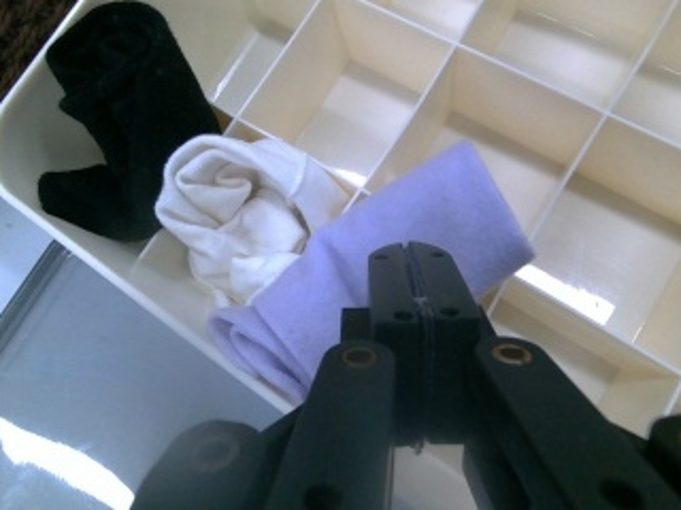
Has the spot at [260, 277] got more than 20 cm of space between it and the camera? Nope.
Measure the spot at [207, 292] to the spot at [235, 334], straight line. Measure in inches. Roughly 2 in.
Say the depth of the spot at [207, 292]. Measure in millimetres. That's 180 mm.
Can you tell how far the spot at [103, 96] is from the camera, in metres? Around 0.15 m.
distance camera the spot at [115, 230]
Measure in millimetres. I'd say 171 mm.
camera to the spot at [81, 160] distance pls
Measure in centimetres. Looks like 19 cm.
